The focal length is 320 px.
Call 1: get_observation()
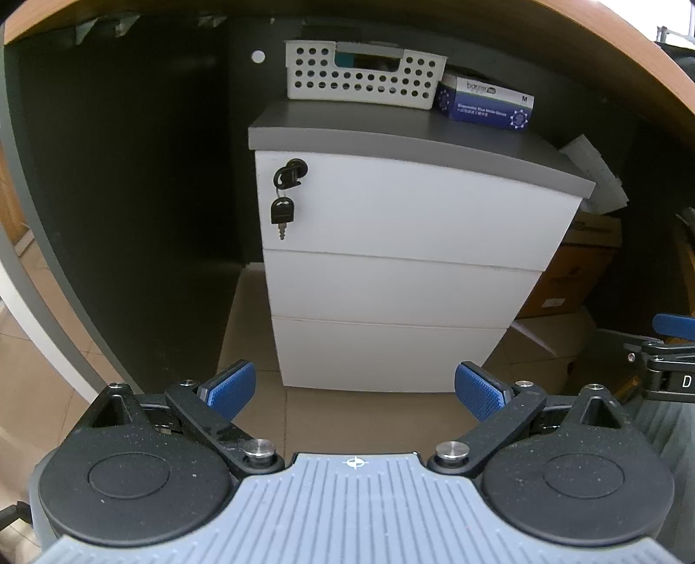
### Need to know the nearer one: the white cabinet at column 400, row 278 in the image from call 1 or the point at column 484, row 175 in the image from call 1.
The point at column 484, row 175 in the image from call 1 is nearer.

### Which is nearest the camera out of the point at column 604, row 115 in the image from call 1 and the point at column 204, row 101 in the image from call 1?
That would be the point at column 204, row 101 in the image from call 1.

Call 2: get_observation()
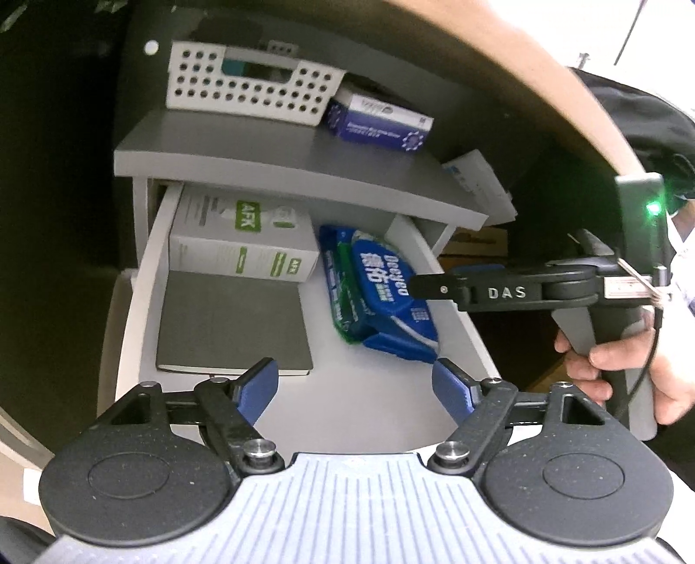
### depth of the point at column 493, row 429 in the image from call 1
7.0 cm.

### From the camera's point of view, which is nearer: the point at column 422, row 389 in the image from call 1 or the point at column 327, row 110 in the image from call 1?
the point at column 327, row 110 in the image from call 1

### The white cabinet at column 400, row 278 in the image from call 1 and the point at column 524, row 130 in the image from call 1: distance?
They're about 30.9 cm apart.

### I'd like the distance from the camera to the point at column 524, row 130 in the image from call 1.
Around 41.8 cm.

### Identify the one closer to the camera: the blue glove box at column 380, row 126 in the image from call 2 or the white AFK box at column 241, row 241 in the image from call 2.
Looks like the white AFK box.

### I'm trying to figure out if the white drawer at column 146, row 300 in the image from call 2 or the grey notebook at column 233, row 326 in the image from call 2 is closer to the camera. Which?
The white drawer is in front.

